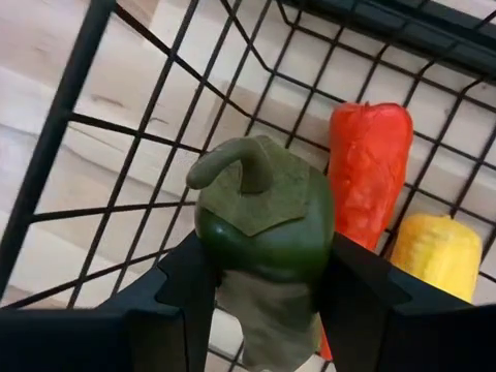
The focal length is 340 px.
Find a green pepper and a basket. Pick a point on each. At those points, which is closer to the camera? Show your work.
Green pepper: at (264, 220), depth ≈ 8.2 cm
Basket: at (442, 57), depth ≈ 18.4 cm
Compare the depths: 8.2 < 18.4
Answer: green pepper
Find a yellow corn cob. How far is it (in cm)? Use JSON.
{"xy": [436, 253], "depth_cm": 16.0}
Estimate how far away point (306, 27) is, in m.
0.20
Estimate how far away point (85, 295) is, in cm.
22.1
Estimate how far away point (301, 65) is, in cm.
19.9
